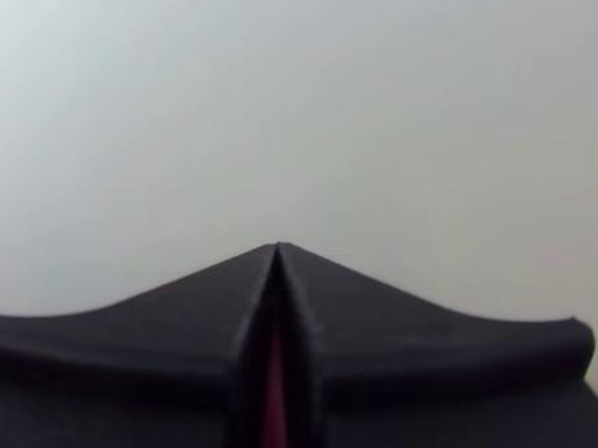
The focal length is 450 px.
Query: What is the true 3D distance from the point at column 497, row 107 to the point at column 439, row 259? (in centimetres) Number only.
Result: 19.3
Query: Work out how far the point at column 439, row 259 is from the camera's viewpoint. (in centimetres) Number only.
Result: 53.0
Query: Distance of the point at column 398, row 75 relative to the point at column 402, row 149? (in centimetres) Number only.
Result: 8.3
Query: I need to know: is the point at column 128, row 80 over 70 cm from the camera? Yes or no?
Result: no
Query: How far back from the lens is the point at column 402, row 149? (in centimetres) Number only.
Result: 49.7
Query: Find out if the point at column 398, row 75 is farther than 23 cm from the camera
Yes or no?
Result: yes
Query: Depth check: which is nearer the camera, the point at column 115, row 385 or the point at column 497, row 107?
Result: point at column 115, row 385
